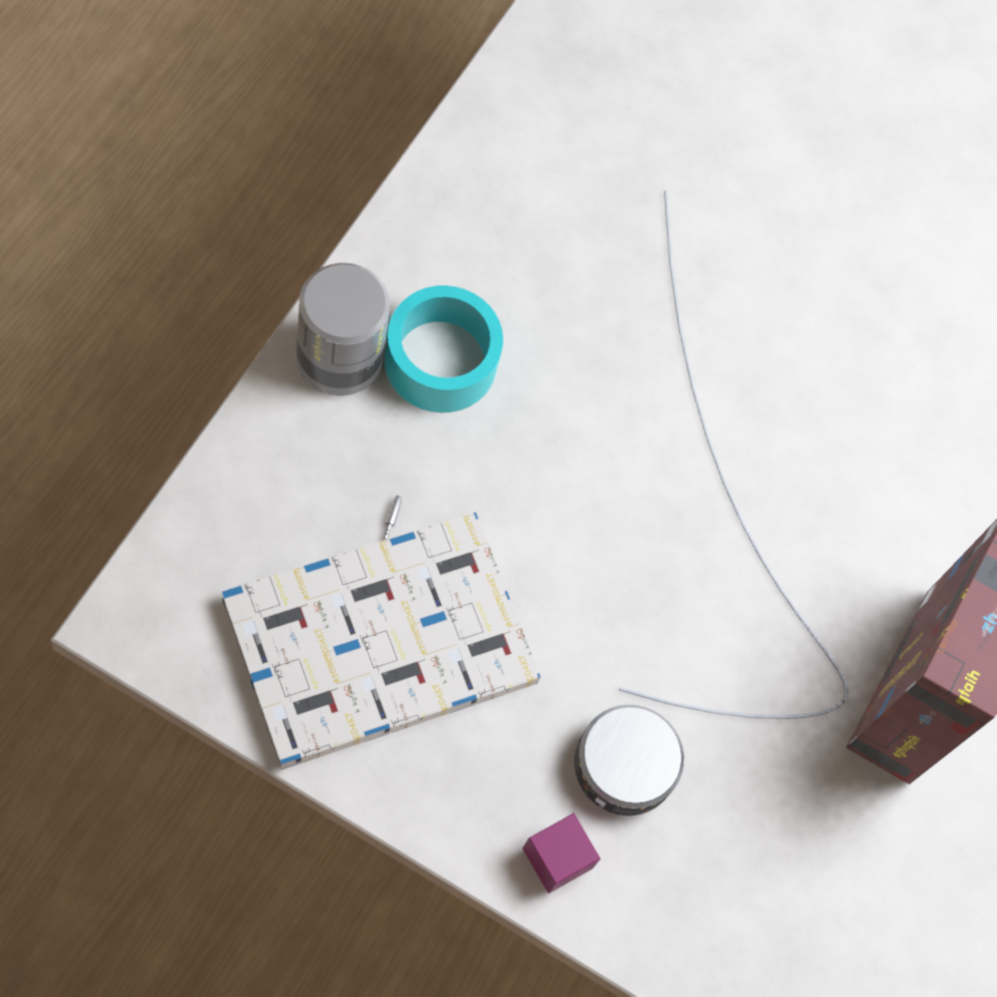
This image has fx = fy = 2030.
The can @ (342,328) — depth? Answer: Approximately 1.64 metres
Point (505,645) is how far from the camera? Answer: Approximately 1.66 metres
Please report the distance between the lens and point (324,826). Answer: Approximately 2.34 metres
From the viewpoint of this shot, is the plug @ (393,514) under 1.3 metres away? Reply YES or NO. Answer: NO
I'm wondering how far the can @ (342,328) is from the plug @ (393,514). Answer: Approximately 0.17 metres
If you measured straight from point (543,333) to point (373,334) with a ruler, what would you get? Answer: Approximately 0.20 metres
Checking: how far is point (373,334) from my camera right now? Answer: Approximately 1.65 metres
